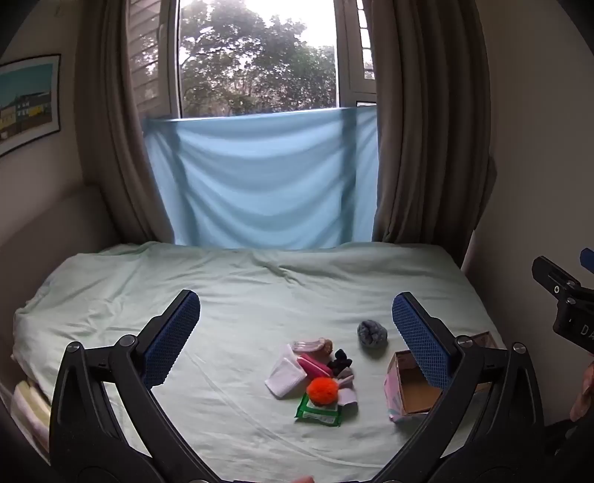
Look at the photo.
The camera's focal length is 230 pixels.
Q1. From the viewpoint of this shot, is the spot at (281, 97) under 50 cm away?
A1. no

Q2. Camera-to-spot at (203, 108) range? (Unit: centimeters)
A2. 97.4 cm

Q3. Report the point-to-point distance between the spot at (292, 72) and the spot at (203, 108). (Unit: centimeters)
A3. 48.6 cm

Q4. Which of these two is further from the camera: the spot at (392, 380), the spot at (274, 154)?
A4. the spot at (274, 154)

